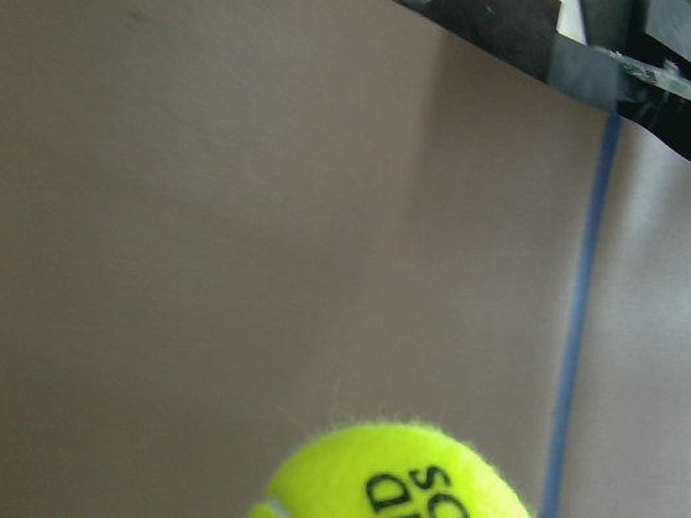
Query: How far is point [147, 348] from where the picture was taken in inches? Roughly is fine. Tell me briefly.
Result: About 10 in from the camera.
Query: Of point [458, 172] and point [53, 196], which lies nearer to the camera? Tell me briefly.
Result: Point [53, 196], I think.
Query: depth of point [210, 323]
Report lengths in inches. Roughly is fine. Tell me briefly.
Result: Somewhere near 11 in.
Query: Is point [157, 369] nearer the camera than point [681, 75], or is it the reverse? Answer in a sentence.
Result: Point [157, 369] is in front.
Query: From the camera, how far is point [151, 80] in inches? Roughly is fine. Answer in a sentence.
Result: It's roughly 11 in from the lens.
